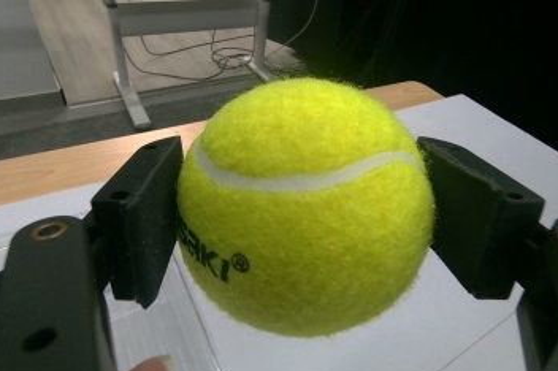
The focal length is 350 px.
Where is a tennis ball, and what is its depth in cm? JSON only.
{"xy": [306, 202], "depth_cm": 7.6}
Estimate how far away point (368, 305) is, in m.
0.08
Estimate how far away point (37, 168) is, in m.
0.39
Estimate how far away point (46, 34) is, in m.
2.14
